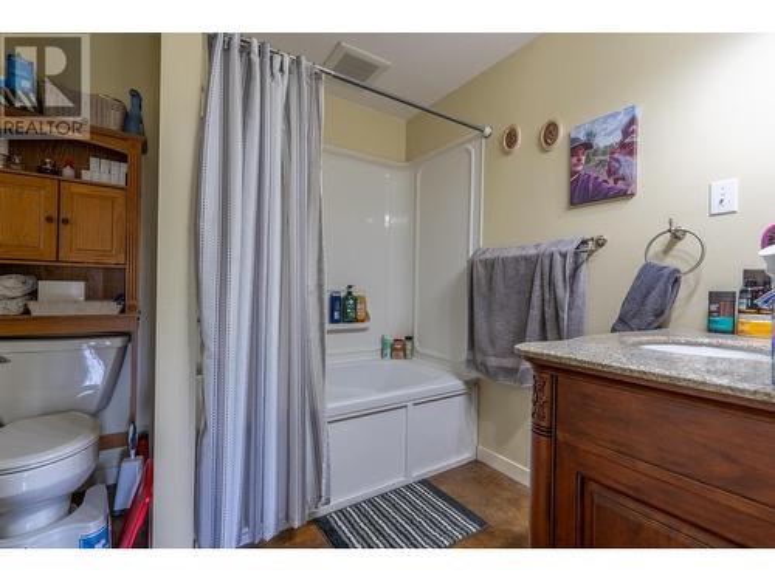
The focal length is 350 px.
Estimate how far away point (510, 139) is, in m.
1.952
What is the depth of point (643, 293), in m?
1.299
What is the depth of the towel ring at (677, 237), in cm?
129.9
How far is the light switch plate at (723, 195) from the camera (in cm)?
119.7
